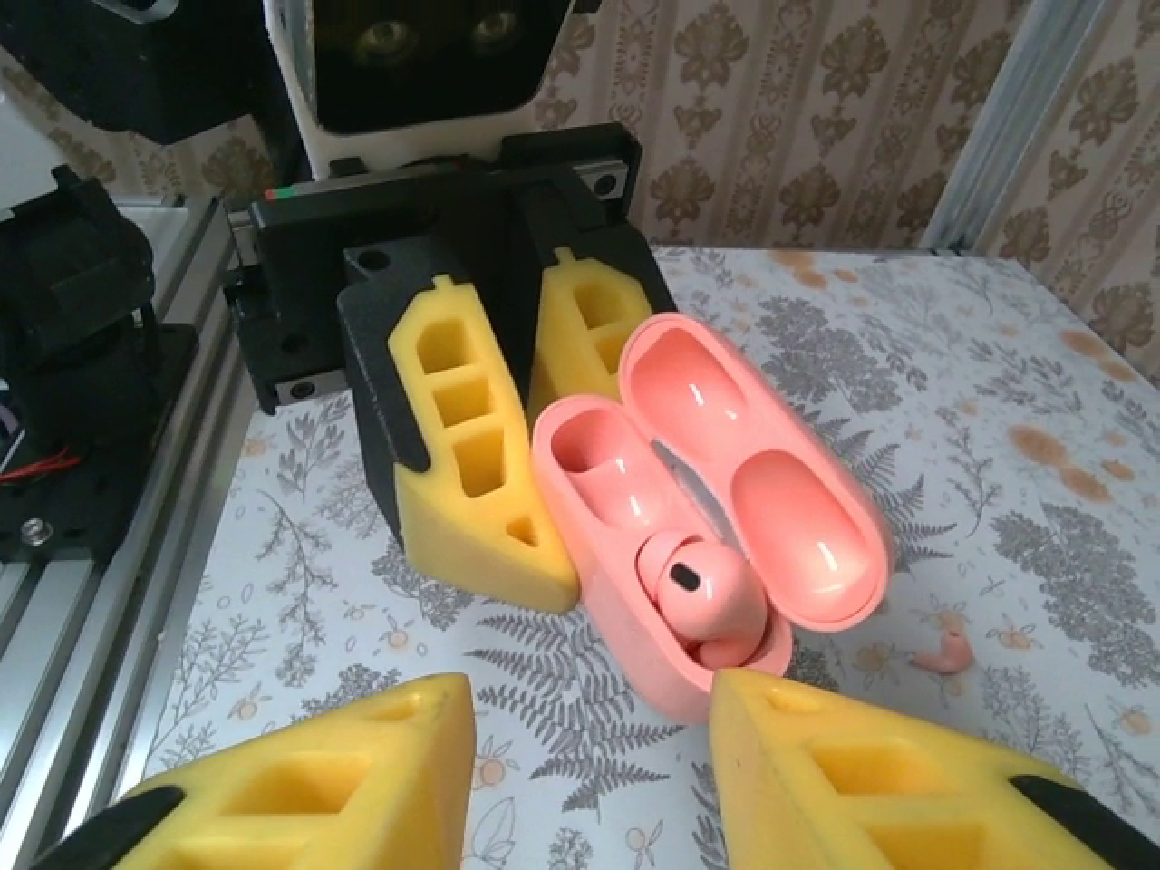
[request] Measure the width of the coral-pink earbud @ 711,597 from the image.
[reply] 2.0 cm
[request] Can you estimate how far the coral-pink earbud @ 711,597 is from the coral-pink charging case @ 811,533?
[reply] 2.1 cm
